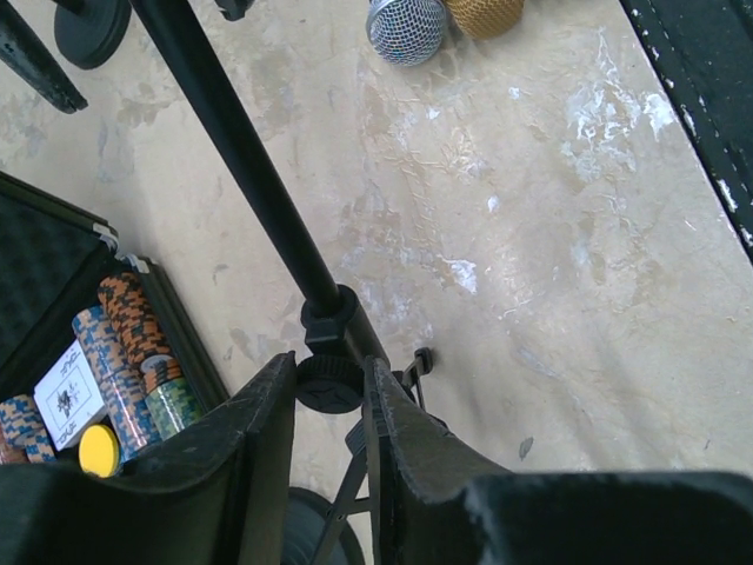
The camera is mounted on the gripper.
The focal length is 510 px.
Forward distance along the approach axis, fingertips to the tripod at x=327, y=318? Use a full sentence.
Measured along the approach axis, the fingertips are short of the tripod at x=327, y=318 by 0.015m.
